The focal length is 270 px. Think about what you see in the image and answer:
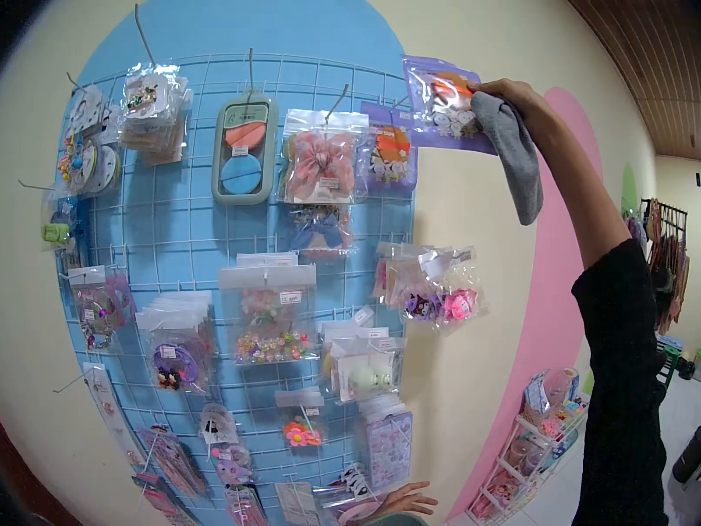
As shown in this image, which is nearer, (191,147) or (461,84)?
(461,84)

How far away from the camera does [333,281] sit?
1.383 ft

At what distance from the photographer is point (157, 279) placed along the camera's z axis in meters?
0.323

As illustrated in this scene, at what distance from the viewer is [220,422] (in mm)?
332

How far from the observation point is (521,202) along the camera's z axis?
22.0 centimetres

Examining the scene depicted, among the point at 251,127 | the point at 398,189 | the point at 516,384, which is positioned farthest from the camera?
the point at 516,384

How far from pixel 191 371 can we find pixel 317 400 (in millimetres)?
230

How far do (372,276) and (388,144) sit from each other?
8.50 inches

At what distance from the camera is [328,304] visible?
42.2cm

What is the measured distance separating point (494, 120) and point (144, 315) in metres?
0.414

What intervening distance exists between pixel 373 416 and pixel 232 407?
25.3 centimetres

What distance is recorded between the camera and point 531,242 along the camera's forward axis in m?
0.591

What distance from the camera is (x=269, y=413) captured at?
41.0cm

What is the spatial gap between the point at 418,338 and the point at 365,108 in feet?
1.421

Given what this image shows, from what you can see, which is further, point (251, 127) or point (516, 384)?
point (516, 384)

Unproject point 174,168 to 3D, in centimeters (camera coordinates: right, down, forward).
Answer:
(-25.1, -13.5, 30.7)

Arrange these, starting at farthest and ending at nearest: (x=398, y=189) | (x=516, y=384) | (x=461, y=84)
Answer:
(x=516, y=384) > (x=398, y=189) > (x=461, y=84)

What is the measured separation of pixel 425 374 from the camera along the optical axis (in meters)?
0.537

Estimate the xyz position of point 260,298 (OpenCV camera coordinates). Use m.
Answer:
(-0.117, 0.046, 0.338)

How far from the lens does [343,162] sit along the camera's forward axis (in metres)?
0.295

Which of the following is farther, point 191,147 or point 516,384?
point 516,384

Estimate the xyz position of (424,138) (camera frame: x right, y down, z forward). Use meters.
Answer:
(0.074, -0.128, 0.249)

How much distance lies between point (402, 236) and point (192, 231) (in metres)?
0.336
